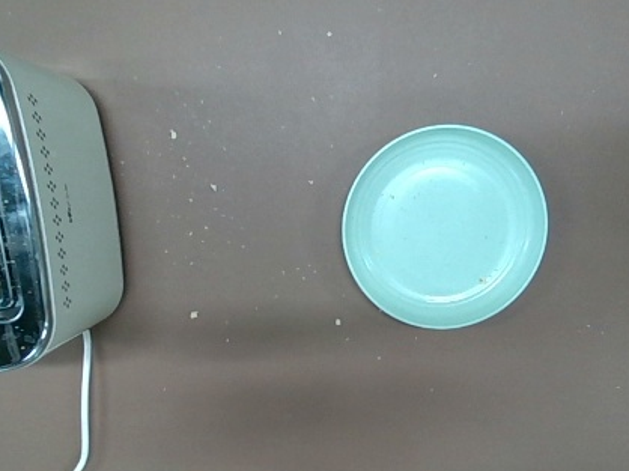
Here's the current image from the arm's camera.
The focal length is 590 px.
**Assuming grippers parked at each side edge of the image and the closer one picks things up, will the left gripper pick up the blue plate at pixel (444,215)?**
no

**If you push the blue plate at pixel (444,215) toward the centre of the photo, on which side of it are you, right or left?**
right

